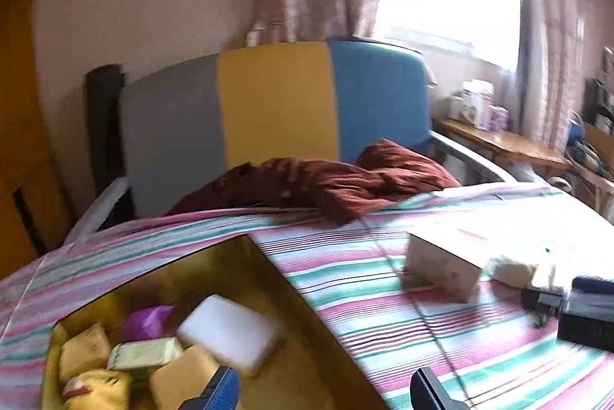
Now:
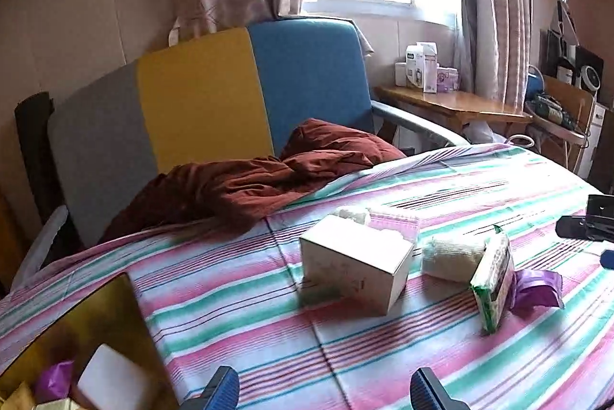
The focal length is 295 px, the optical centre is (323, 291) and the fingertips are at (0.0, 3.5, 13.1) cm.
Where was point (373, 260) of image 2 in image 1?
[467, 258]
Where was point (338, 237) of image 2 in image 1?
[440, 237]
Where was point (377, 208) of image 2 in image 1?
[455, 224]
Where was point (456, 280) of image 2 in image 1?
[514, 286]
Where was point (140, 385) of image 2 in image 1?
[263, 332]
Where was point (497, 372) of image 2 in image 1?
[545, 354]
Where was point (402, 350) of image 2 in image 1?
[482, 328]
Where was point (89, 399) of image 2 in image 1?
[198, 341]
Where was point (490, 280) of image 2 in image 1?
[546, 285]
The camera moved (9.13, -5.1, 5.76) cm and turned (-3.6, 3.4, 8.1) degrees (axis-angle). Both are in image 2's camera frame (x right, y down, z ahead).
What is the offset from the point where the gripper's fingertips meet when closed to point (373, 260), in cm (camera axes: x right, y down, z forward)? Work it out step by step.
In image 1: (467, 258)
Lens distortion: too large to triangulate
Depth by eye ≈ 24.4 cm
Right of the camera = (x − centre x) × depth ÷ focal length = (373 − 323) × 24.4 ÷ 295 = 4.1 cm
Down from the camera = (y − centre y) × depth ÷ focal length = (260 − 291) × 24.4 ÷ 295 = -2.6 cm
Offset = (right, down, depth) − fingertips = (4.1, -2.6, 24.4) − (0.0, 3.5, 13.1) = (4.1, -6.1, 11.3) cm
Would closing now pinch that exact spot? no
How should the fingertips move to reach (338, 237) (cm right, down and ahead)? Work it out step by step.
In image 1: (440, 237)
Lens distortion: too large to triangulate
Depth by eye ≈ 26.8 cm
Right of the camera = (x − centre x) × depth ÷ focal length = (338 − 323) × 26.8 ÷ 295 = 1.4 cm
Down from the camera = (y − centre y) × depth ÷ focal length = (237 − 291) × 26.8 ÷ 295 = -4.9 cm
Offset = (right, down, depth) − fingertips = (1.4, -4.9, 26.8) − (0.0, 3.5, 13.1) = (1.4, -8.4, 13.7) cm
Would closing now pinch that exact spot? no
